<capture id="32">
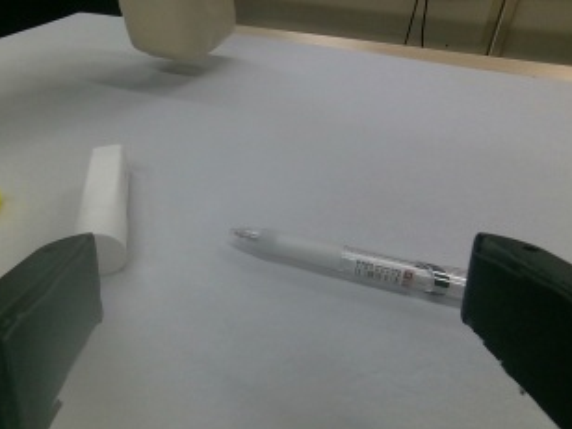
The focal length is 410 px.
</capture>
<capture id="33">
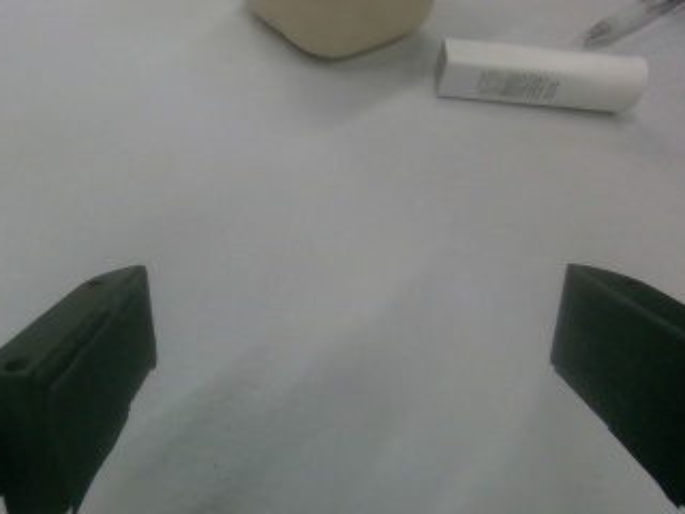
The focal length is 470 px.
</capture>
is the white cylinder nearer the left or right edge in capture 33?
right
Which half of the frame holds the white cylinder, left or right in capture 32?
left
